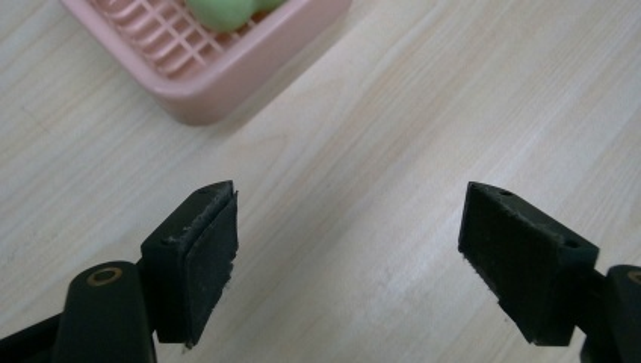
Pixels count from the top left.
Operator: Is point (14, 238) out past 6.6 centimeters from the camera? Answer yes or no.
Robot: Yes.
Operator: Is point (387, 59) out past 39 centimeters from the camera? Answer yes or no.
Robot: No.
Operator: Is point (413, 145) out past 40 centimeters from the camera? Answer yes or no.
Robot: No.
